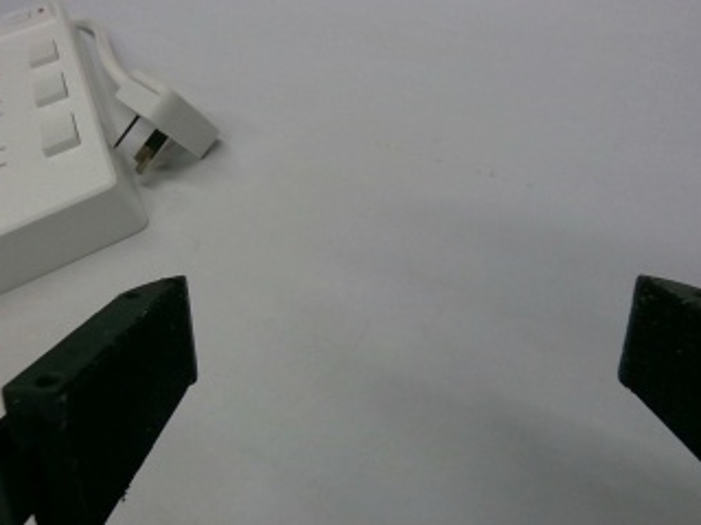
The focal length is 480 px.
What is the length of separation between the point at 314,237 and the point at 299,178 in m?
0.035

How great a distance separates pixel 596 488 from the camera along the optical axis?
11.4 centimetres

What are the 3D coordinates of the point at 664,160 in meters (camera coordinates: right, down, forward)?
(0.120, -0.039, 0.177)

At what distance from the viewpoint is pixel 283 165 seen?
208 millimetres

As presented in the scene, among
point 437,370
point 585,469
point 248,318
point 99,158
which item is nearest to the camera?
point 585,469

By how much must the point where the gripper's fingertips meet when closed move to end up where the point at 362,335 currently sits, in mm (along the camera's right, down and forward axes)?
(-8, 17, 38)

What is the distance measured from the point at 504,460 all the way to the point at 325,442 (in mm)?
48

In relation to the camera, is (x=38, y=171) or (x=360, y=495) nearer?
(x=360, y=495)

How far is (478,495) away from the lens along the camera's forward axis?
0.385 ft

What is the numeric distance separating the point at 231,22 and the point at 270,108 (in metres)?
0.109

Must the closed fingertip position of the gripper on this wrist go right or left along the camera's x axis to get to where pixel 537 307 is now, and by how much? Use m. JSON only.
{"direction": "right", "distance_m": 0.047}

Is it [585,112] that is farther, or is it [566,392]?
[585,112]

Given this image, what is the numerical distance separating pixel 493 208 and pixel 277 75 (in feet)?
0.484

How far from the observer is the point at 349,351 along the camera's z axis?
0.148 m

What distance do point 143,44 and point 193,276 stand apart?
20.6cm

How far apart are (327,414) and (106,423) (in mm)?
78

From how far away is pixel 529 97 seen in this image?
21.3 centimetres

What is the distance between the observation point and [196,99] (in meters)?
0.252

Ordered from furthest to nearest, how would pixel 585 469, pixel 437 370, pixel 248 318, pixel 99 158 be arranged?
pixel 99 158 > pixel 248 318 > pixel 437 370 > pixel 585 469

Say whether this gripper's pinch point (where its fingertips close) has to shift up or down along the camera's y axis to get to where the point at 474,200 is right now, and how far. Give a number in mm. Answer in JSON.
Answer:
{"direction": "up", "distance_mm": 30}

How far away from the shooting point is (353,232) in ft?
0.583

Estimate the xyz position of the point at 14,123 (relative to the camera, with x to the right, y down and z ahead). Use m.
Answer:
(-0.149, -0.062, 0.214)

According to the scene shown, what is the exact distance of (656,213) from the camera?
0.534ft

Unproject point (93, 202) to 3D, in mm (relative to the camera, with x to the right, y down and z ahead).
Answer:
(-95, -22, 178)

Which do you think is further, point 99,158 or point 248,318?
point 99,158

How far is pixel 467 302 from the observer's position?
0.499 feet

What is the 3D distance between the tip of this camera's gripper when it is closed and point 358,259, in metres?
0.059
